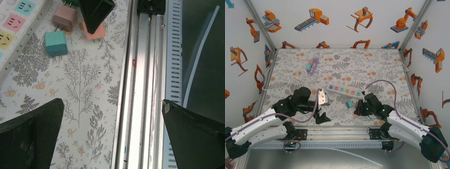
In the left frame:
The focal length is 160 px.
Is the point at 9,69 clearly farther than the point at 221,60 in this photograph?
No

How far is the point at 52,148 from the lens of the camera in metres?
0.12

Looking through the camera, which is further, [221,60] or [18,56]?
[221,60]

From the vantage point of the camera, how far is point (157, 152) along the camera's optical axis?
32.9cm

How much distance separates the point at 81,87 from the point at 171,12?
29.4 cm

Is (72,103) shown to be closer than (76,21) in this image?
Yes

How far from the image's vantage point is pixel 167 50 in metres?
0.38

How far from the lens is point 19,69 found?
13.09 inches

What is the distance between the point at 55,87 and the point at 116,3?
25.2 centimetres

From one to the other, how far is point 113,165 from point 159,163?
92 millimetres

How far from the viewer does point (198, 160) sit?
3.36 inches

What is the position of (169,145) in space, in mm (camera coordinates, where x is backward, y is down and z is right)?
(-334, 127, 119)

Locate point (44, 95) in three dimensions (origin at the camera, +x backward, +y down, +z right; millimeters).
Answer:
(-327, 23, -139)

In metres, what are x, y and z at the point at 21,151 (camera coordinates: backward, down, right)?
(-0.083, 0.035, -0.048)

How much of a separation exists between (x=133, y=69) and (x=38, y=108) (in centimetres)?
27.3

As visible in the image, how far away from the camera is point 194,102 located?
0.36m

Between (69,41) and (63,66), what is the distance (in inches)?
2.42

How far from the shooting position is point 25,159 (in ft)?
0.28

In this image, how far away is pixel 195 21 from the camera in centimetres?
40.7

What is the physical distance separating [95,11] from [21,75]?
7.92 inches

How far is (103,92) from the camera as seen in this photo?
34.3 centimetres
